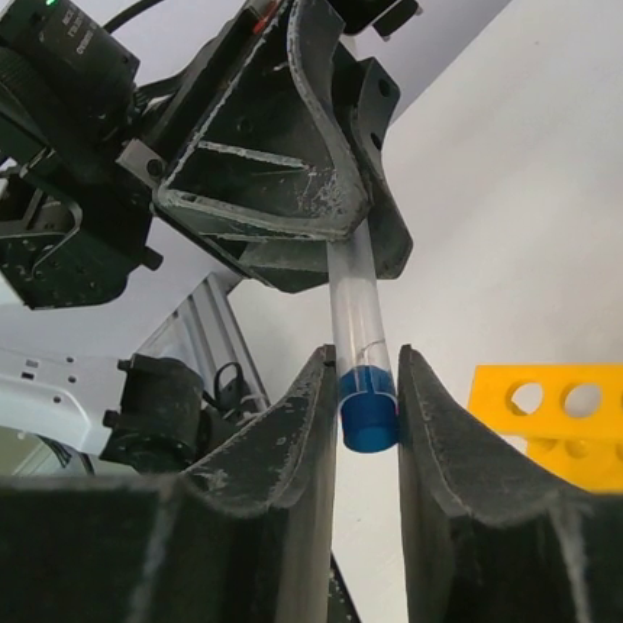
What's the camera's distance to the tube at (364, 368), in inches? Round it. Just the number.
5
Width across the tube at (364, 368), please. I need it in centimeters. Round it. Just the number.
1
